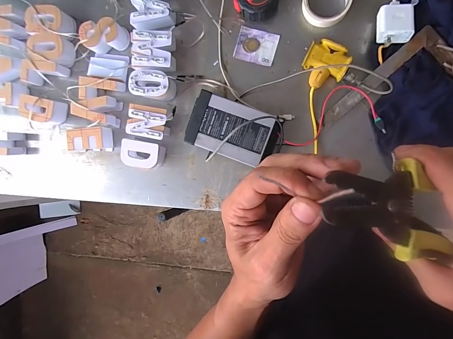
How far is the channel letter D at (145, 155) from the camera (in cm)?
58.0
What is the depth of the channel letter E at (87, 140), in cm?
59.6
